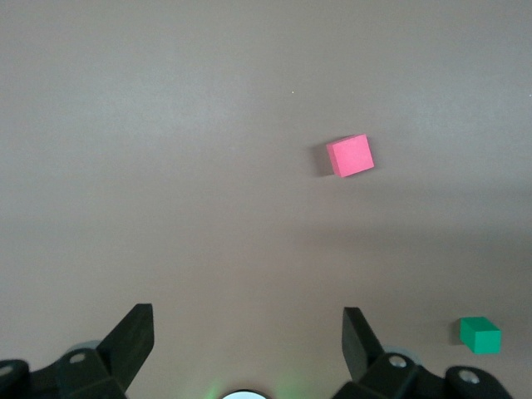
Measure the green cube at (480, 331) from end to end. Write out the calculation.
Real span ≈ 7.2 cm
Edge pixels: (480, 317), (480, 353)
Span in the image = 353 - 317 = 36 px
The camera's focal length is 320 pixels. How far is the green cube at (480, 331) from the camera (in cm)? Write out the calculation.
Depth = focal length * real span / span in the image = 320 * 7.2 / 36 = 64.0 cm
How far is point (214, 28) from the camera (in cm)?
56.9
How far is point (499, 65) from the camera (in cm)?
57.5
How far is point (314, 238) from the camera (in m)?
0.640
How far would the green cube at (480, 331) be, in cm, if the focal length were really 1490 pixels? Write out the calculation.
Depth = focal length * real span / span in the image = 1490 * 7.2 / 36 = 298.0 cm
